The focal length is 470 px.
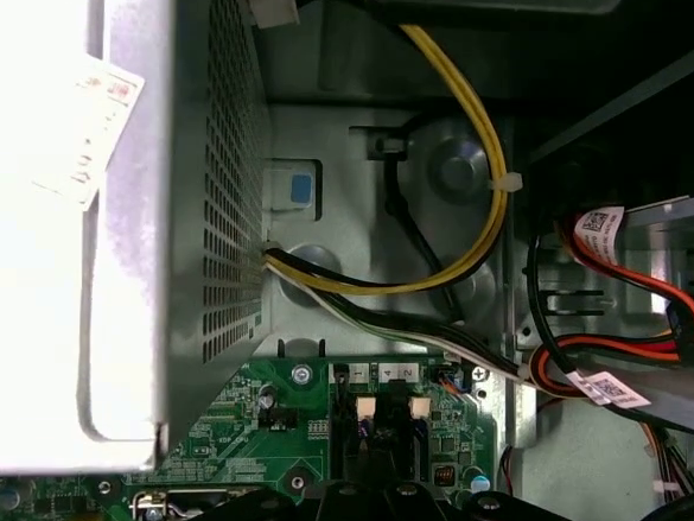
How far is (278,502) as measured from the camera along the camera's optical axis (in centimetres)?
9.8

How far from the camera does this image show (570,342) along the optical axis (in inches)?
6.38

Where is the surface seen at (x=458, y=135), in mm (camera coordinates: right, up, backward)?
(50, 55, -212)

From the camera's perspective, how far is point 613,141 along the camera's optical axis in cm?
15.3

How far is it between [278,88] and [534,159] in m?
0.111

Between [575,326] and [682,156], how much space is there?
0.100m

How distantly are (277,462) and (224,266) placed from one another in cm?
12.7

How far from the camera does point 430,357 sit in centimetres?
19.4

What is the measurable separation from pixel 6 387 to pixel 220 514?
0.061 metres

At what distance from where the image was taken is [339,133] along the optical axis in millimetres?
208

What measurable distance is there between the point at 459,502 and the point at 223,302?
5.85 inches

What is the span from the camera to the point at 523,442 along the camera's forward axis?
200mm

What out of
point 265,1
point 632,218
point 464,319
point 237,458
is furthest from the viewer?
point 464,319

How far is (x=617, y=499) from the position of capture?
21.5 centimetres

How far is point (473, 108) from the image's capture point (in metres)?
0.127

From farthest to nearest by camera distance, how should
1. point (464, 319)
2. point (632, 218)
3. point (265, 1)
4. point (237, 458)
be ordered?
point (464, 319), point (237, 458), point (632, 218), point (265, 1)

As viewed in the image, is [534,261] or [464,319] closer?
[534,261]

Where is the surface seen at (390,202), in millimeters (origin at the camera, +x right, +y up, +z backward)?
(19, 25, -206)

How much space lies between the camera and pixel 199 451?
18.3cm

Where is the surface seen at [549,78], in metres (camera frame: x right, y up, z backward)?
(0.075, 0.067, -0.175)

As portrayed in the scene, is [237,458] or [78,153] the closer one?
[78,153]

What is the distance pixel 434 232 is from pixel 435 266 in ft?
0.051

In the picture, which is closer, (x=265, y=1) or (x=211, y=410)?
(x=265, y=1)
